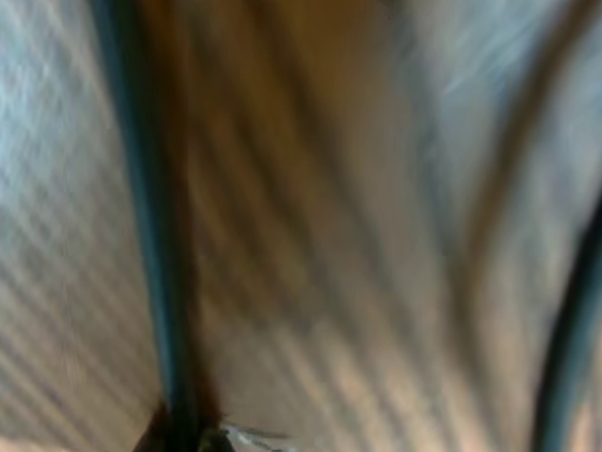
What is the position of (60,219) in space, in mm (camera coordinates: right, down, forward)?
(-25, -1, 65)

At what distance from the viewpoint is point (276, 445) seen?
95mm

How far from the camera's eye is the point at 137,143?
60mm

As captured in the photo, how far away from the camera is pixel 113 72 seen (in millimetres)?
56

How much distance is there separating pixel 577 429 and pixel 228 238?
0.201 ft

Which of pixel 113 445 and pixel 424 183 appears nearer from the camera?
pixel 424 183

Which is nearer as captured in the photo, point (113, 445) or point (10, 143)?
point (10, 143)

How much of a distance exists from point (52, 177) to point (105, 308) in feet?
0.063

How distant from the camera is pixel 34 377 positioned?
0.080 metres

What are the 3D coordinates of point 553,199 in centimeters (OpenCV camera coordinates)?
(2.5, -0.3, 7.1)

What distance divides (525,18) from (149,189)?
0.037 meters

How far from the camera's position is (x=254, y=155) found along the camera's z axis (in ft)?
0.206

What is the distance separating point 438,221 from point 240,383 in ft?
0.111

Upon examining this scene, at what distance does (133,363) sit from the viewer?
0.264ft

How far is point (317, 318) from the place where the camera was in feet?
0.257

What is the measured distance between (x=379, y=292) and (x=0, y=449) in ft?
0.200

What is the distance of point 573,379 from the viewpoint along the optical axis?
0.299ft

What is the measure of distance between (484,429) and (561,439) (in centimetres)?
1.2

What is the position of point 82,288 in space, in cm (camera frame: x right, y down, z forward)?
(-2.5, 0.7, 7.1)

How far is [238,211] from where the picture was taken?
67 mm

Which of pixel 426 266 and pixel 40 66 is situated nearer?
pixel 40 66
